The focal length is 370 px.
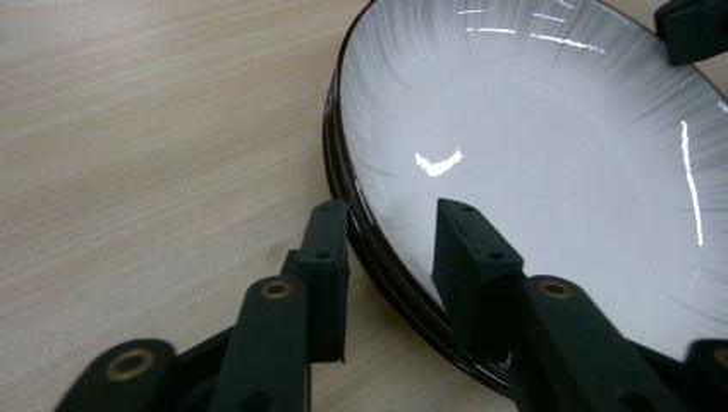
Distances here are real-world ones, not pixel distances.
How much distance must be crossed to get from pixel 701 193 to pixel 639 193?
0.027 meters

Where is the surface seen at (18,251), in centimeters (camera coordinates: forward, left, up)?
(11.9, 11.2, -1.5)

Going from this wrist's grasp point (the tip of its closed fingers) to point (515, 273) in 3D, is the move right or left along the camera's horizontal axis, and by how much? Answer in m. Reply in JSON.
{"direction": "right", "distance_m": 0.020}

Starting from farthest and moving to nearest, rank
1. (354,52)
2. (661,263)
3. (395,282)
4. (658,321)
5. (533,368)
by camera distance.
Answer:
1. (661,263)
2. (658,321)
3. (354,52)
4. (395,282)
5. (533,368)

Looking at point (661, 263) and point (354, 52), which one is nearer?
point (354, 52)

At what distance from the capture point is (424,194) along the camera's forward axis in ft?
0.479

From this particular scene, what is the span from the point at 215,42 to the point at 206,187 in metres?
0.079

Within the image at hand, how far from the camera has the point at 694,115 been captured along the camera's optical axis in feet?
0.580

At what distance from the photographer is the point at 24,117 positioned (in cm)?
13.9

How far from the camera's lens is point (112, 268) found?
123mm

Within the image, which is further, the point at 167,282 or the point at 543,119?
the point at 543,119

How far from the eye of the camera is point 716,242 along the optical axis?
16.5cm

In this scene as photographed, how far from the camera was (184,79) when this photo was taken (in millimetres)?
163

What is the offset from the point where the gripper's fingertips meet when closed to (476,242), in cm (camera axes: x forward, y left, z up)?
(-3.6, -1.4, 0.0)

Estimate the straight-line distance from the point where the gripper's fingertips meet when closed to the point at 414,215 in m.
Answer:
0.024

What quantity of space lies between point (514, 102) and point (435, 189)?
0.219 ft

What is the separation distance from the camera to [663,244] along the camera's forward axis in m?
0.166

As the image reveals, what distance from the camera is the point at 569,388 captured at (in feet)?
0.166

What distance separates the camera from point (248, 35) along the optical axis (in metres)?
0.183

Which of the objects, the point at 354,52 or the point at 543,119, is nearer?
the point at 354,52

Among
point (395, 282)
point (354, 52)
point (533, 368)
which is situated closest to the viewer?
point (533, 368)

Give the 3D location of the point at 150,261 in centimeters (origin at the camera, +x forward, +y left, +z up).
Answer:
(12.7, 7.3, -1.9)

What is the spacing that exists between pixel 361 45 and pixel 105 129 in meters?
0.105

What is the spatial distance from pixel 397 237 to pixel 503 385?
0.176ft

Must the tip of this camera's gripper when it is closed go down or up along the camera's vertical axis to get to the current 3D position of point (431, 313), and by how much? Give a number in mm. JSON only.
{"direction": "down", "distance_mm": 17}

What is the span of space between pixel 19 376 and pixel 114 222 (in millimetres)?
50

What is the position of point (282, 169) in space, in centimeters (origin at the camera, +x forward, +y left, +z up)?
(15.5, 3.4, 1.6)
